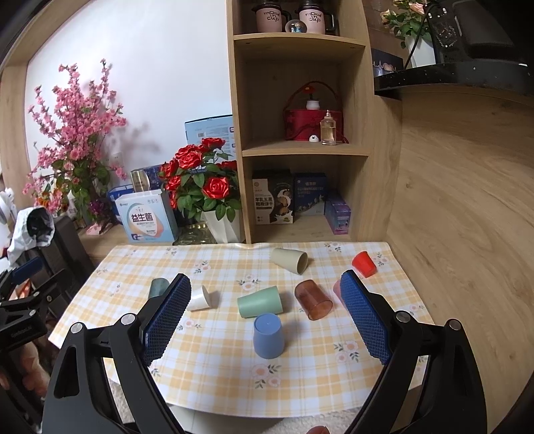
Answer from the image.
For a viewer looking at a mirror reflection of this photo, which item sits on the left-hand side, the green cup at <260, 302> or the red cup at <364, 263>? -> the red cup
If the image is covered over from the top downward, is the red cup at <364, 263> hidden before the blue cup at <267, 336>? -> yes
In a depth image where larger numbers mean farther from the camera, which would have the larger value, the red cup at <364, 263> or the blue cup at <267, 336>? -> the red cup
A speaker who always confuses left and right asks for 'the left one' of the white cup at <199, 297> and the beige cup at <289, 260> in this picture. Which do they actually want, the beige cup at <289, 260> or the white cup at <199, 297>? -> the beige cup
